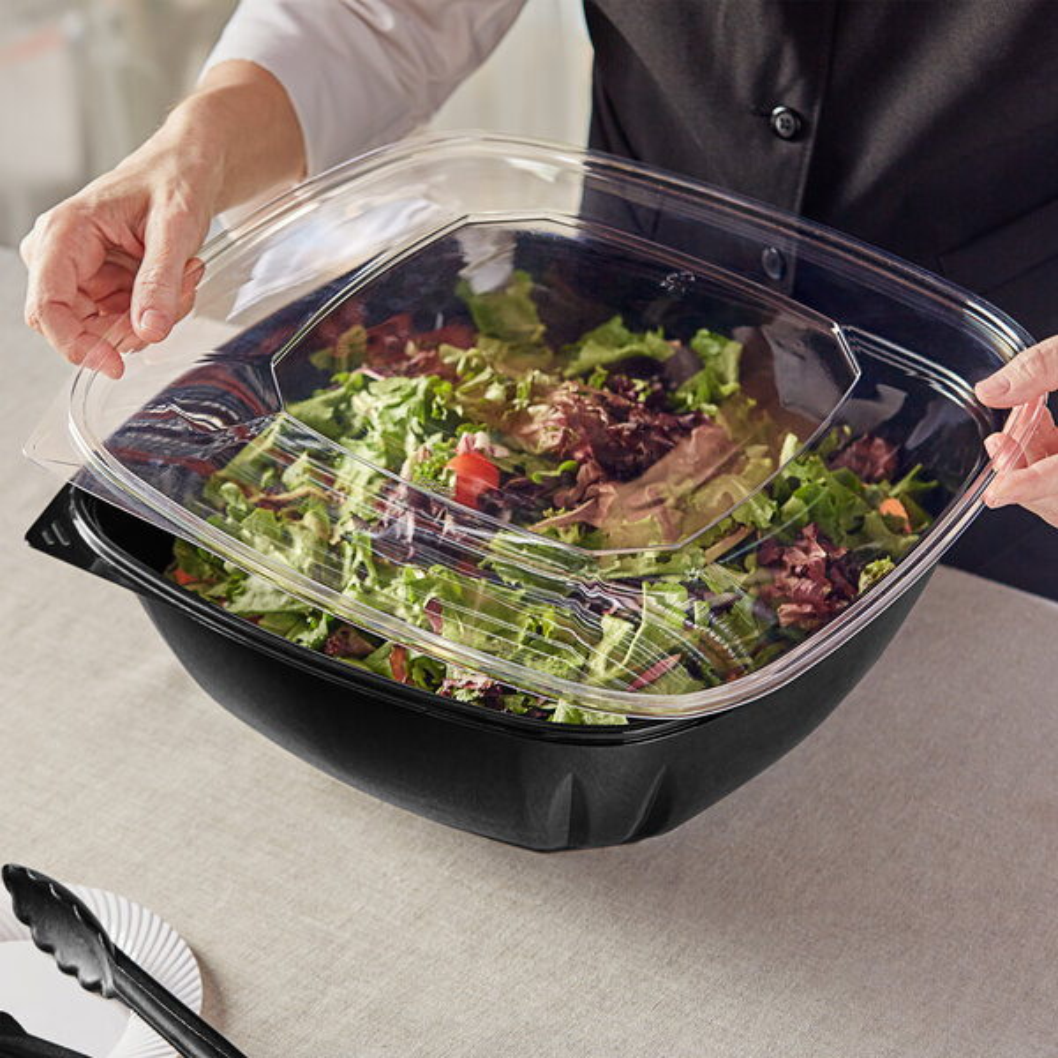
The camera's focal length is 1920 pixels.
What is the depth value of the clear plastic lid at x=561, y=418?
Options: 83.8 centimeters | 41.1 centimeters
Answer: 83.8 centimeters
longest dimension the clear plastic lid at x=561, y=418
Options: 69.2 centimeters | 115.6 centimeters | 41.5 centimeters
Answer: 41.5 centimeters
